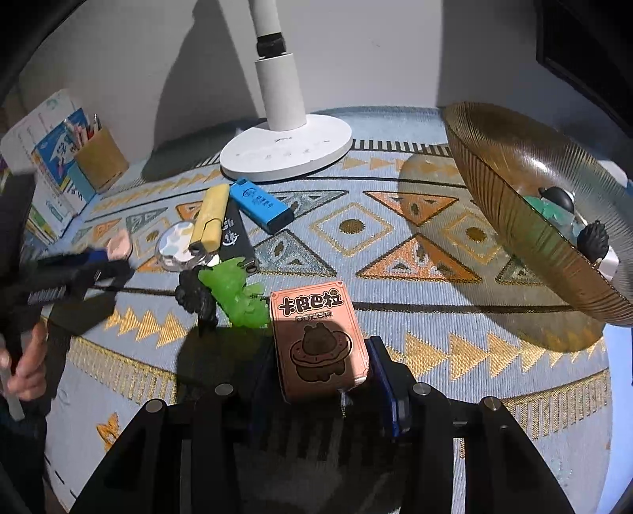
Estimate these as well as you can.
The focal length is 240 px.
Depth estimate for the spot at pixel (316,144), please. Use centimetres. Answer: around 22 cm
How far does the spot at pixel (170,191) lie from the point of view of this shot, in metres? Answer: around 0.25 m
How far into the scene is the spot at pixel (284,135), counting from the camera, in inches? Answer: around 10 in
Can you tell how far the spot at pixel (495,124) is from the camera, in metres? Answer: around 0.17 m
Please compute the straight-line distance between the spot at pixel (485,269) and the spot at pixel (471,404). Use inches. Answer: around 4 in
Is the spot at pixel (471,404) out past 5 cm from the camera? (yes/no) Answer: yes
